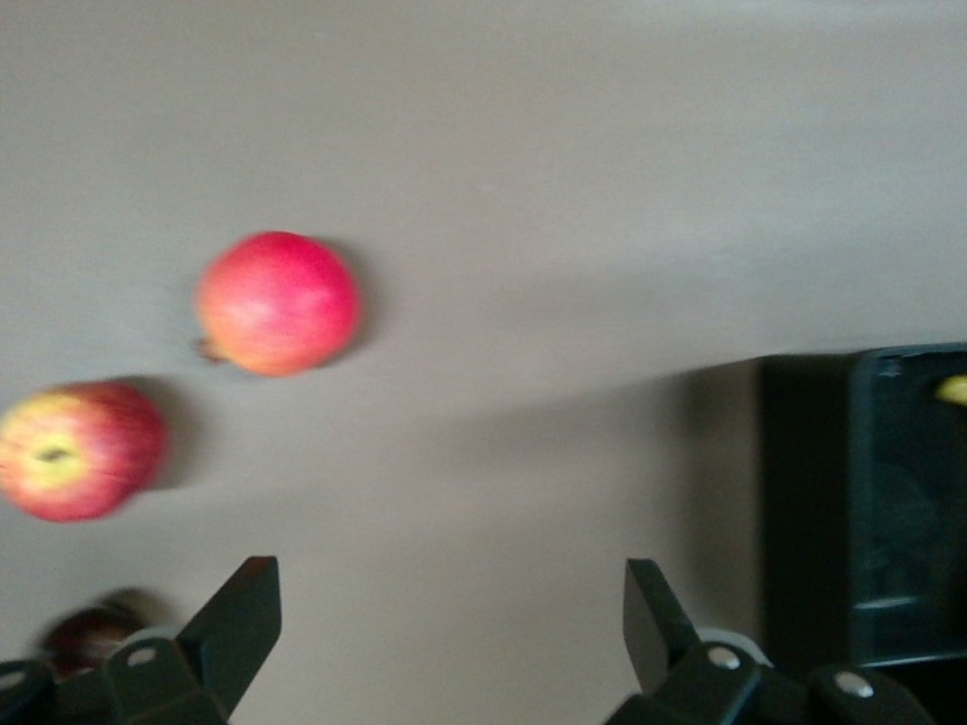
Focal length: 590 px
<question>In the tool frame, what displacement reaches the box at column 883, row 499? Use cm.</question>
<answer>In the end effector's own frame, reaching the box at column 883, row 499 takes a move of 27.9 cm to the right, 4.7 cm down and 22.8 cm forward.</answer>
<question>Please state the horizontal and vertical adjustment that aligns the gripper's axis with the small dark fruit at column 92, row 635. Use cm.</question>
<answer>Move 20.0 cm to the left and 9.2 cm down.</answer>
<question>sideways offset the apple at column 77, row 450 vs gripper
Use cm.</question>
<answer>Roughly 19.1 cm to the left.</answer>
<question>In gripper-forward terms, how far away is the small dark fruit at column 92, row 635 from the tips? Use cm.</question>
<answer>The small dark fruit at column 92, row 635 is 13.7 cm ahead.</answer>
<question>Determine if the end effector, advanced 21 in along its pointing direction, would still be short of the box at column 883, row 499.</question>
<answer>no</answer>
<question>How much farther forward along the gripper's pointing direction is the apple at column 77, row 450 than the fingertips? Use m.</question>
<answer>0.121 m more.</answer>
